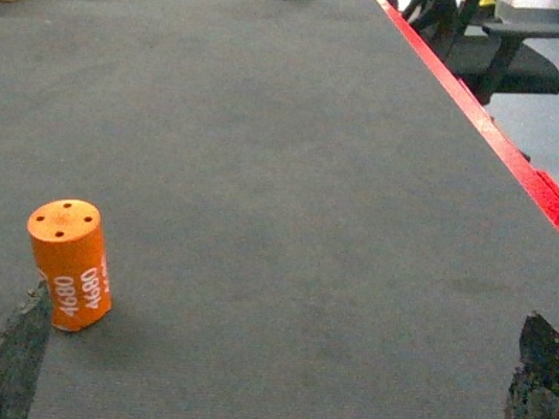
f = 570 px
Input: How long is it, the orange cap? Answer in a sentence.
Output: The maximum extent of the orange cap is roughly 0.085 m.
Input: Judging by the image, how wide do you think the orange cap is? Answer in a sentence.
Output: The orange cap is roughly 0.042 m across.
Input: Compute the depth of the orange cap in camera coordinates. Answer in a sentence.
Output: The z-distance from the camera to the orange cap is 0.348 m.
